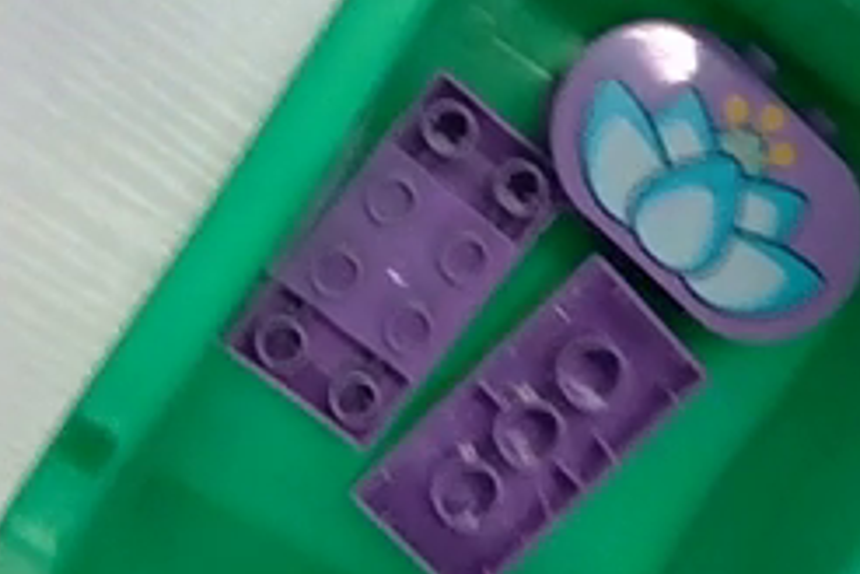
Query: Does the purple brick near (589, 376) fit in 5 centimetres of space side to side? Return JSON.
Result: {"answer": true}
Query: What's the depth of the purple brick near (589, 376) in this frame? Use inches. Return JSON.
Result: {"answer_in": 10.0}
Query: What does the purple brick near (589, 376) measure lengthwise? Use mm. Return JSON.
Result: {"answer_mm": 62}
